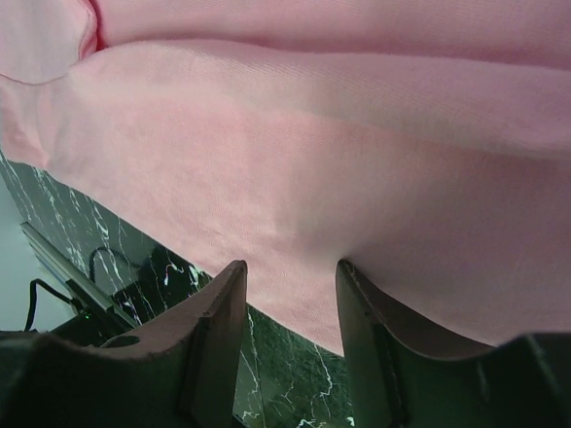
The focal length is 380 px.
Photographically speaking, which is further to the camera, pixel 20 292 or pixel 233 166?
pixel 20 292

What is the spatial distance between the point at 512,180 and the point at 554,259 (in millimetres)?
23

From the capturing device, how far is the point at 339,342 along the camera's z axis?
0.561 ft

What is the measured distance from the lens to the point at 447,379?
4.6 centimetres

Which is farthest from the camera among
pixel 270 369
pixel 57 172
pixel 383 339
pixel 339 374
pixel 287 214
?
pixel 57 172

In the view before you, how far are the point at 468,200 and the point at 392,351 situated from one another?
56 mm

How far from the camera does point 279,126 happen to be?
0.142 metres

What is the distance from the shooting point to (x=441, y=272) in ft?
0.397

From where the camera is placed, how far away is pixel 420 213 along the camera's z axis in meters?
0.117

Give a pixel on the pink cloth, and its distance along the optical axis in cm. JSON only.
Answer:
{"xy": [320, 107], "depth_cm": 11.6}

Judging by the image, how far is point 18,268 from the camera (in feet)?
2.420

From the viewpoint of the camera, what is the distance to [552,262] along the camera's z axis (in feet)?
0.313

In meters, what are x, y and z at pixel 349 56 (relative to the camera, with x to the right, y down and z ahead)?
(0.018, -0.044, 0.106)

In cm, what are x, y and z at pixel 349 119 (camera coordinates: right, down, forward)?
(1.9, -2.8, 11.3)

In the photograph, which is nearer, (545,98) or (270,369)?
(545,98)

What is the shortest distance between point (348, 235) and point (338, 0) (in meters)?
0.077

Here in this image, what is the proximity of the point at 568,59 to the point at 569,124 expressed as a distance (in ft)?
0.044

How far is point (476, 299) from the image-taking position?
115 millimetres
